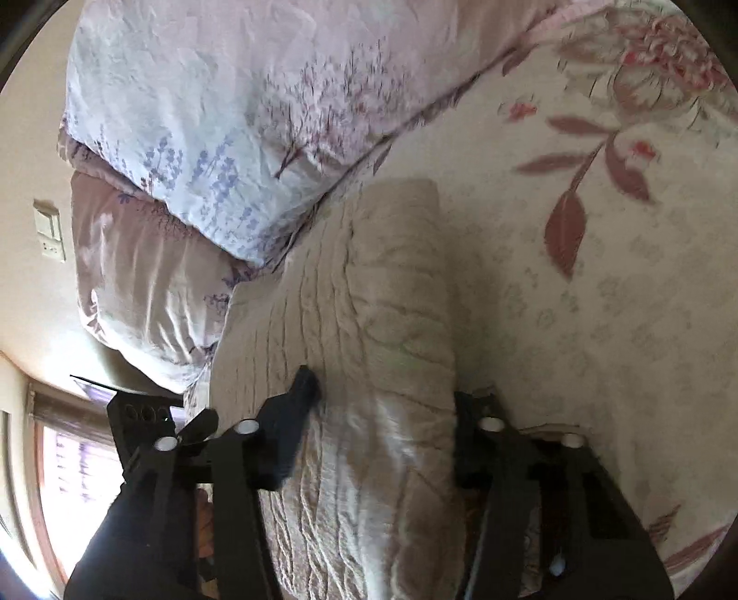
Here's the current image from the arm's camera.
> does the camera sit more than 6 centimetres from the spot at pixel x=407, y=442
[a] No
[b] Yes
[b]
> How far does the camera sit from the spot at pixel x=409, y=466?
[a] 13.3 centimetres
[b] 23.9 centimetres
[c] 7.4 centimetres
[c]
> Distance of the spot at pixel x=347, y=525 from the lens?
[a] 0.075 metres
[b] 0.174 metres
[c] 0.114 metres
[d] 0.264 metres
[a]
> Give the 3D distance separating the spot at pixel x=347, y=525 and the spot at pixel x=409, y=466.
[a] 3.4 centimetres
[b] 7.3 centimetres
[a]
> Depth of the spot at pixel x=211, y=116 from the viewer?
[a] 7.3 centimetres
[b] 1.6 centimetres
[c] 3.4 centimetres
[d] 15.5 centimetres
[d]
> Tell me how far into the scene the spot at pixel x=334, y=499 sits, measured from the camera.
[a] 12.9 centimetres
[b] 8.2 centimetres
[b]
